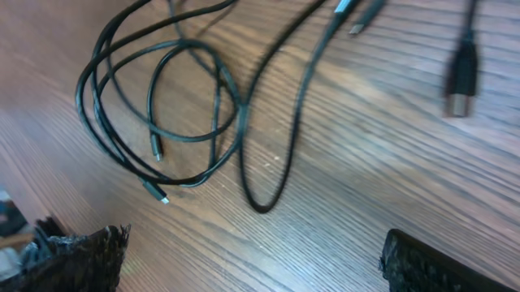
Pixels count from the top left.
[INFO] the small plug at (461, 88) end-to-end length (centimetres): 4.7
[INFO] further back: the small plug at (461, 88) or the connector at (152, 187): connector
